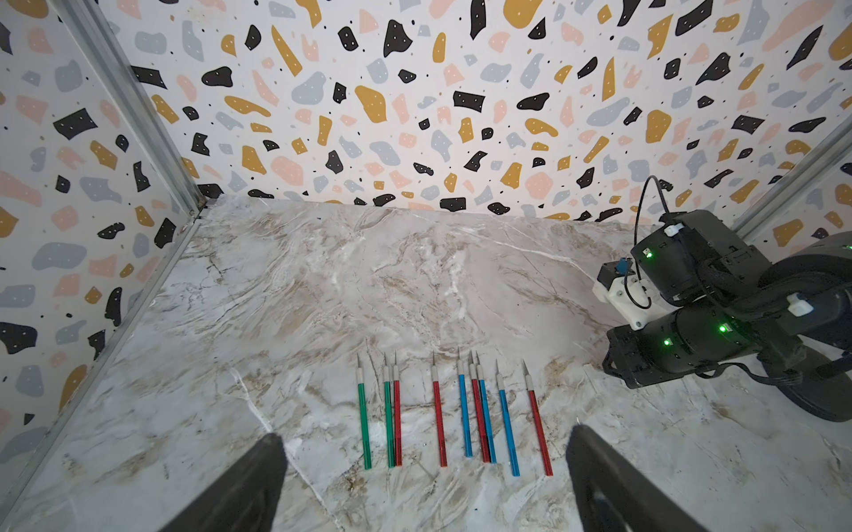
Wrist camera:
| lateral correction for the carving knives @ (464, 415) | right |
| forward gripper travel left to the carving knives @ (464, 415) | 203 mm |
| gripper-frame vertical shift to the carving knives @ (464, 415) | 232 mm down |
